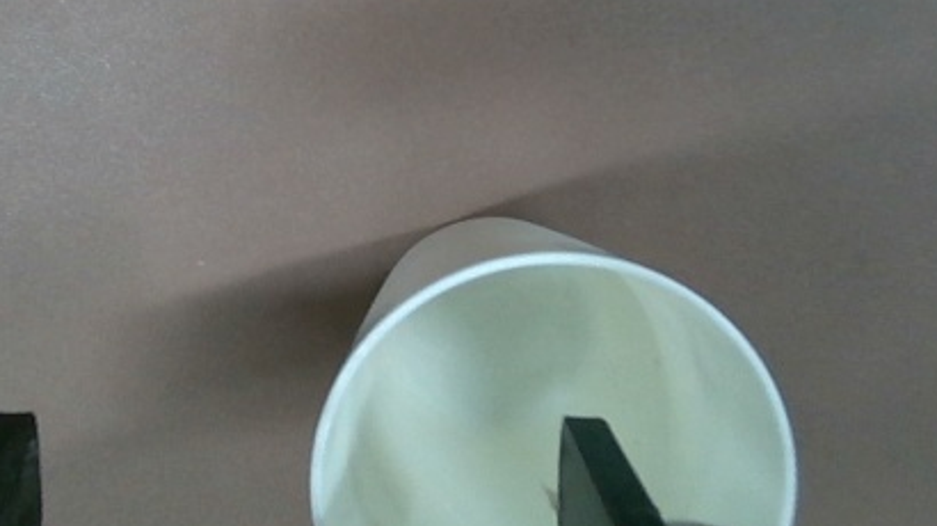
**Does the cup appear on the left or right relative to the tool tip?**
The cup? right.

